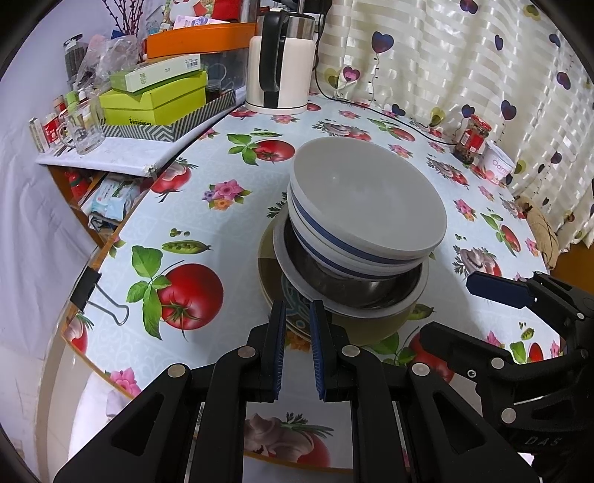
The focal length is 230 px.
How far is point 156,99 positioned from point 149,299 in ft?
1.13

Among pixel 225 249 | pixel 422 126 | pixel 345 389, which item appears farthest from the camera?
pixel 422 126

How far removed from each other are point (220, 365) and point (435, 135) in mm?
745

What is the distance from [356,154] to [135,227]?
253mm

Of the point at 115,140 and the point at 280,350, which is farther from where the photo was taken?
the point at 115,140

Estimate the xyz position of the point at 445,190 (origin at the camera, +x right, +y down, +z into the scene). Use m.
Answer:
(0.277, -0.108, 0.345)

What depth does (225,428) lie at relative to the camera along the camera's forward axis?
0.04 meters

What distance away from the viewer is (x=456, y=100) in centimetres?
41.4

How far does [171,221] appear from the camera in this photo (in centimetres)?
23.8

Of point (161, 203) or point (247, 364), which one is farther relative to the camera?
point (161, 203)

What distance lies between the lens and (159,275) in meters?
0.20

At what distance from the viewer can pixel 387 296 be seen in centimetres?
16.6

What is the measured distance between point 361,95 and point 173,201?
58.4 centimetres

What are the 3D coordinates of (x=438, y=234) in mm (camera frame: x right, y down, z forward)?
(86, -9, 118)

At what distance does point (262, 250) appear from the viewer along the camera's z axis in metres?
0.19

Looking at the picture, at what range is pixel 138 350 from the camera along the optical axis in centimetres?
15.4

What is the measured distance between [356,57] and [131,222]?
0.65 metres

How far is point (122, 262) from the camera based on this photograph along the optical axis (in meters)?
0.20

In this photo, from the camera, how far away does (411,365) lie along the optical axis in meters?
0.07

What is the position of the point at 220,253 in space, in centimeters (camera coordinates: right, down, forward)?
(-7.5, 0.4, 22.2)

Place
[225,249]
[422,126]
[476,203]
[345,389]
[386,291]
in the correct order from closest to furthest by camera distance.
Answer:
[345,389], [386,291], [225,249], [476,203], [422,126]

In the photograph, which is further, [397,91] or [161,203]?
[397,91]

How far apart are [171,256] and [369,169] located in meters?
0.20
